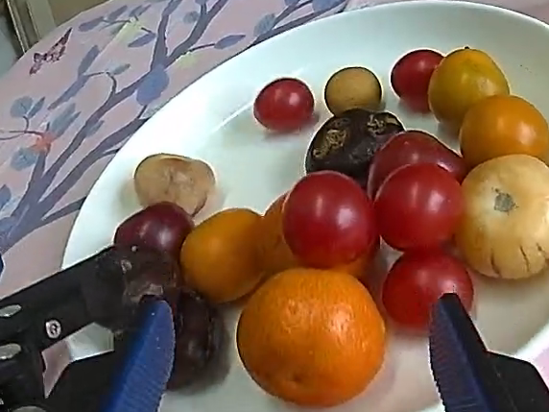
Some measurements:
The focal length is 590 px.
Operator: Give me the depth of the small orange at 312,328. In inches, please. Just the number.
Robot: 6.6
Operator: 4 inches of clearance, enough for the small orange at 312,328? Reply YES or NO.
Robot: YES.
